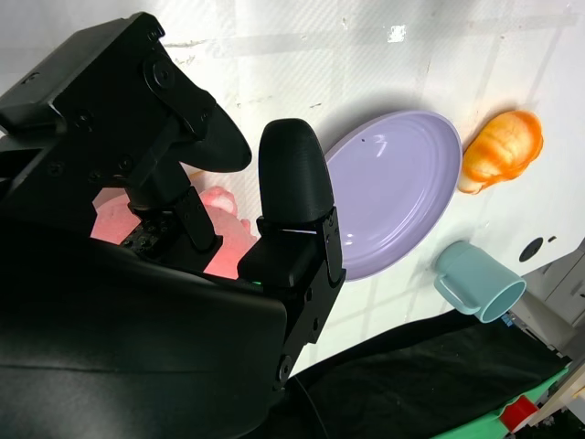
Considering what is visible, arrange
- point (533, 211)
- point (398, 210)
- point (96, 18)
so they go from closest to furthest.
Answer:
point (96, 18) < point (398, 210) < point (533, 211)

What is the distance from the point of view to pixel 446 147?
37.0cm

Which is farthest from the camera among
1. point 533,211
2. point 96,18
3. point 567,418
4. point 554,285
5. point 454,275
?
point 567,418

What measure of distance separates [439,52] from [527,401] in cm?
100.7

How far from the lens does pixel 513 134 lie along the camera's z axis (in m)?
0.377

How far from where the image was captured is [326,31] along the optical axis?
0.867 ft

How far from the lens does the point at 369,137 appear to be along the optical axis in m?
0.331

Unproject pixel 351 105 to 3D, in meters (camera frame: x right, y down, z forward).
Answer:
(0.048, -0.101, 0.311)

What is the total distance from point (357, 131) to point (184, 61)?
14.6 centimetres

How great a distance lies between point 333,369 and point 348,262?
56.3 centimetres

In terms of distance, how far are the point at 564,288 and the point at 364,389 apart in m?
1.609

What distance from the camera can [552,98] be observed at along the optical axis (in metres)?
0.433

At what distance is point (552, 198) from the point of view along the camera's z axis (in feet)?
1.933

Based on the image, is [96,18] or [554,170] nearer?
[96,18]

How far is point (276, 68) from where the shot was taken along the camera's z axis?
263 mm

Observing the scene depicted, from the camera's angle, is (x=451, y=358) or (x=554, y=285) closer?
(x=451, y=358)

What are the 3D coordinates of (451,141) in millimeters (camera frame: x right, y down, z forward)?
(157, -82, 362)

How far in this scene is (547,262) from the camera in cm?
75.4

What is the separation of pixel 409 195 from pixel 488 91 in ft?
0.442

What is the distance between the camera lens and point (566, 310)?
6.140ft

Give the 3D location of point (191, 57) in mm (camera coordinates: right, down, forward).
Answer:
(-67, -107, 233)

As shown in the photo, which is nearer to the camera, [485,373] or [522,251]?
[522,251]

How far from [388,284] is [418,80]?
284 millimetres
